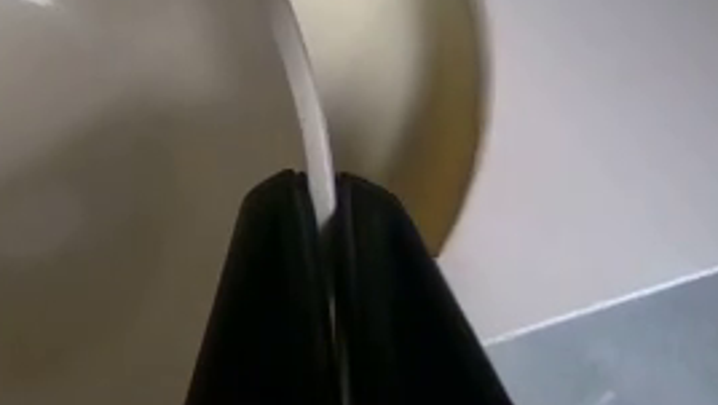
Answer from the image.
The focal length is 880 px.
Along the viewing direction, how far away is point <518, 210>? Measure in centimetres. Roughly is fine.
~23 centimetres.
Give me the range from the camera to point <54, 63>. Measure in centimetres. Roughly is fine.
~18 centimetres.
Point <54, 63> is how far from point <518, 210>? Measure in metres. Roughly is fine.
~0.12 metres.
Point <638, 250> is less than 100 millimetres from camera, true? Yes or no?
No.
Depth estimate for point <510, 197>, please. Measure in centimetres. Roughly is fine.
~23 centimetres.
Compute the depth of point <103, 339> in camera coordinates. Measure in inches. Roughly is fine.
~7 inches.
